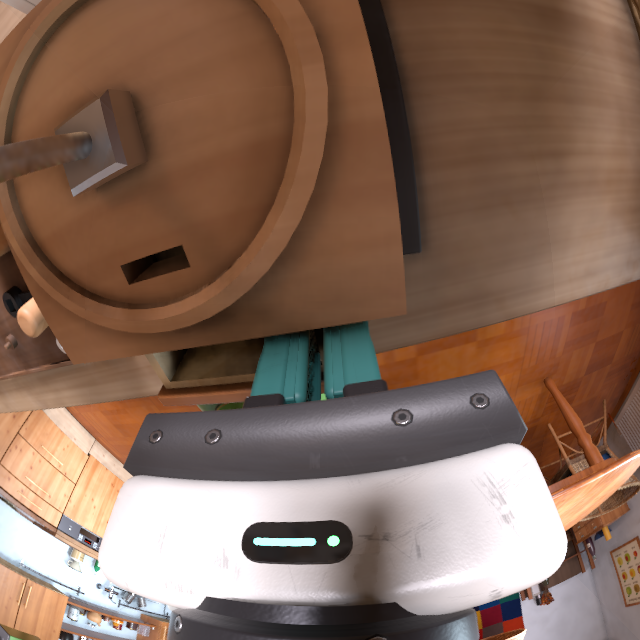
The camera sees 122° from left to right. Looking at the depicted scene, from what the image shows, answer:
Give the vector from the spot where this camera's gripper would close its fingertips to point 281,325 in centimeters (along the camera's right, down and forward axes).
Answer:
(-1.4, 1.0, -5.2)

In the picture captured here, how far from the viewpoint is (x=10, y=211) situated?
67mm

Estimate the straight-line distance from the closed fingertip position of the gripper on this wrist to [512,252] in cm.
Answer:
14.5

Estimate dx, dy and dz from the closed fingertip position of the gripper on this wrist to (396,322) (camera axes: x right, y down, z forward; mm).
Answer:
(55, 10, 60)

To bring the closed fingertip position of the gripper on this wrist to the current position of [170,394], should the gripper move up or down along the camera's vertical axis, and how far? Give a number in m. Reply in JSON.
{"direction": "down", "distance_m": 0.050}

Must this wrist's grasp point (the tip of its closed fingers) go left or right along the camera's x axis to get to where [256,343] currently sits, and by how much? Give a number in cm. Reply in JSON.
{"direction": "left", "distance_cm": 3.7}

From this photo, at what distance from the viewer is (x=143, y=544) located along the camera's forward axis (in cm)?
4.0

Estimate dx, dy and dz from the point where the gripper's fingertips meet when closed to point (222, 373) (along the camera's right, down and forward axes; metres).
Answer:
(-0.053, 0.037, -0.002)

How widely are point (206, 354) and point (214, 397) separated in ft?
0.101

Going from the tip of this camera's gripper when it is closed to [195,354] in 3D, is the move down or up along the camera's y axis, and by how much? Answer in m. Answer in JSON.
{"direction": "down", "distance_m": 0.029}

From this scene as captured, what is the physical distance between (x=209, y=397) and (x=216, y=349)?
0.032 m

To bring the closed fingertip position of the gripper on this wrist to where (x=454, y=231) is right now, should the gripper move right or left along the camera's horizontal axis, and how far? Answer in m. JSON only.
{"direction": "right", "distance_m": 0.086}

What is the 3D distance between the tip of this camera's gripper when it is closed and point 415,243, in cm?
7.0

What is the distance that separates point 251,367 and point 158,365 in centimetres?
5.3

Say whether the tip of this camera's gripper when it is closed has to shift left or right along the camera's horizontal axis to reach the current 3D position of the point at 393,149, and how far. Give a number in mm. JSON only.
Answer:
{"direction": "right", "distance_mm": 39}

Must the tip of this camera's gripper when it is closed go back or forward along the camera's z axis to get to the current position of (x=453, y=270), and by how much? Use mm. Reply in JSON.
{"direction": "forward", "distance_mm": 36}

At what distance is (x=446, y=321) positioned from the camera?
21.3 cm

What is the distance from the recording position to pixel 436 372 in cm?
132.5

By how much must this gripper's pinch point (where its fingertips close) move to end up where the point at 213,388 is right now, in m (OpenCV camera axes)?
(-0.058, 0.045, -0.003)

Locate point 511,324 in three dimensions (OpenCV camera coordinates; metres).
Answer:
(0.870, 0.020, 1.170)
